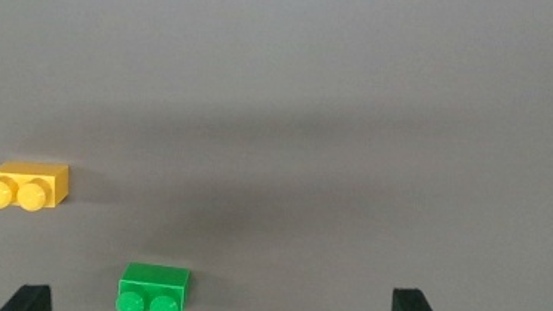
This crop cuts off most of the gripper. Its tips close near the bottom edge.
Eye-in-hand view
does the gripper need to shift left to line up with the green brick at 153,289 yes
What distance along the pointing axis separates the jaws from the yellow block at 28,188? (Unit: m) ~0.354 meters
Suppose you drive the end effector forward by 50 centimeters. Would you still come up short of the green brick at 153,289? no
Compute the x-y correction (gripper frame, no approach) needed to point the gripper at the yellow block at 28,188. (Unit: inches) 8.0 inches to the left, then 2.6 inches down
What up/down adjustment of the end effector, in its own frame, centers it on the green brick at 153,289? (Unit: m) 0.166 meters down
